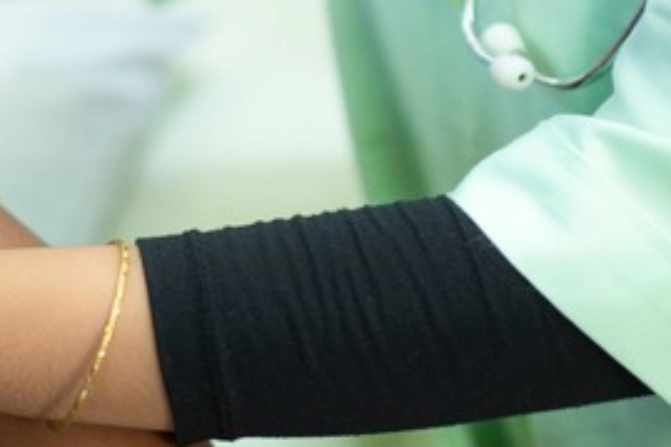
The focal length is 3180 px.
Compute the depth of the gold bracelet in camera coordinates. Give it in cm. Roughly is fine. Spell it out.

One hundred three centimetres

I want to know how far pixel (x=467, y=221) is from the black arm sleeve at (x=360, y=328). Give it in cm. Roughly is fine. Spell it out.

Five centimetres

What depth does the camera see the black arm sleeve at (x=360, y=328) at in cm? Roughly is fine. Spell it out.

One hundred three centimetres

For this image, determine the depth of pixel (x=86, y=328). Give it in cm. Roughly is fine. Spell it out.

One hundred three centimetres

Need depth of pixel (x=545, y=61) from the camera. Give it in cm. Roughly is fine. Spell it out.

One hundred thirteen centimetres

Give me the range from the camera to pixel (x=450, y=233). Give it in cm. Roughly is fine. Spell it out.

One hundred three centimetres

Checking: how far is pixel (x=467, y=221) from my camera right now in cm? Roughly is fine. Spell it out.

One hundred three centimetres

